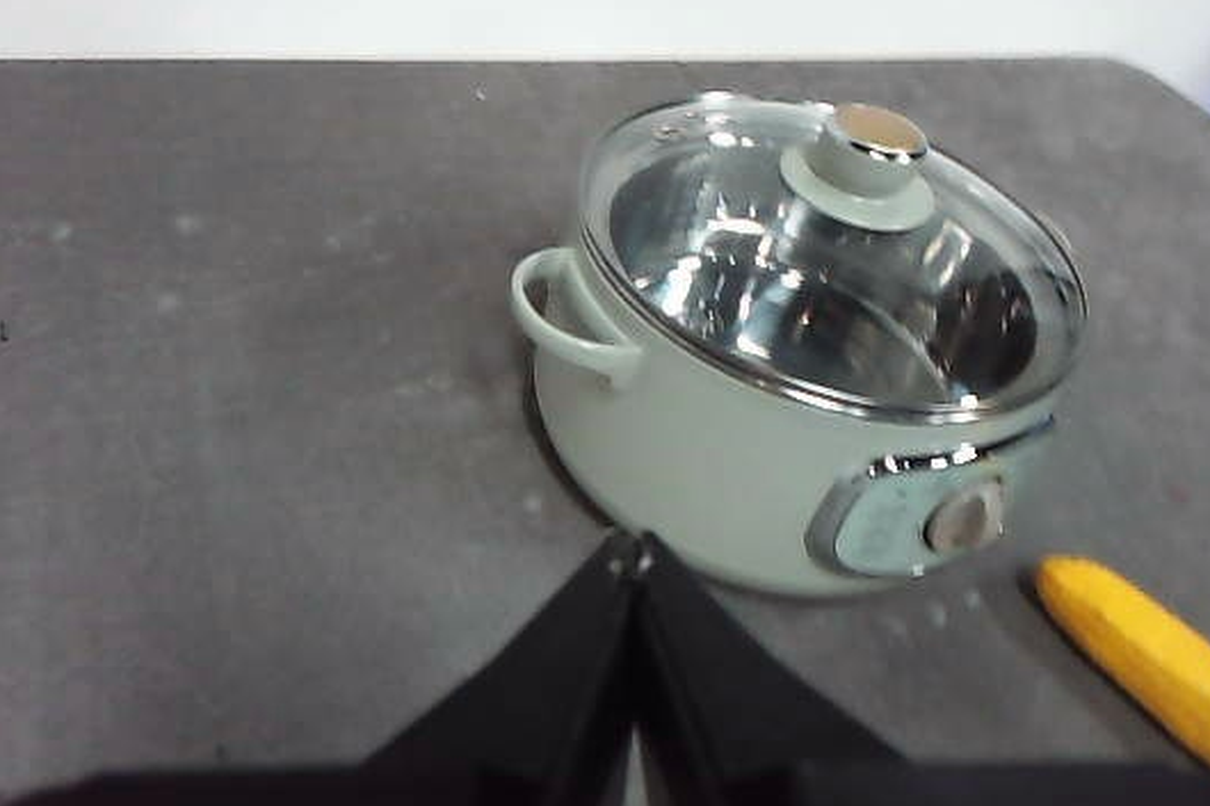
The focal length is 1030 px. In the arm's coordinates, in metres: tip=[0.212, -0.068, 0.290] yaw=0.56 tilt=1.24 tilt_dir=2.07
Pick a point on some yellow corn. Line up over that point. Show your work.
Yellow corn: at (1199, 692)
Where the gripper would land: below the image
Error right in the image ≈ 0.296 m
Error up in the image ≈ 0.169 m
Image right, in the arm's axes = (cos(yaw), sin(yaw)) = (cos(0.56), sin(0.56)) = (0.847, 0.531)
Image up, in the arm's axes = (-sin(yaw), cos(yaw)) = (-0.531, 0.847)
Move = error right · image right + error up · image up = 0.296 · (0.847, 0.531) + 0.169 · (-0.531, 0.847) = (0.161, 0.300) m
New position = tip + move = (0.212, -0.068) + (0.161, 0.300) = (0.373, 0.232) m
Length of the move = √(0.161² + 0.300²) = 0.340 m
Lined up already (within 0.02 m)? 0.340 ≥ 0.02, so no
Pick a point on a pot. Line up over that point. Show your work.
Pot: at (800, 396)
Where the gripper would land: below the image
Error right in the image ≈ 0.091 m
Error up in the image ≈ 0.203 m
Image right, in the arm's axes = (cos(yaw), sin(yaw)) = (cos(0.56), sin(0.56)) = (0.847, 0.531)
Image up, in the arm's axes = (-sin(yaw), cos(yaw)) = (-0.531, 0.847)
Move = error right · image right + error up · image up = 0.091 · (0.847, 0.531) + 0.203 · (-0.531, 0.847) = (-0.031, 0.220) m
New position = tip + move = (0.212, -0.068) + (-0.031, 0.220) = (0.181, 0.152) m
Length of the move = √((-0.031)² + 0.220²) = 0.222 m
Lined up already (within 0.02 m)? 0.222 ≥ 0.02, so no
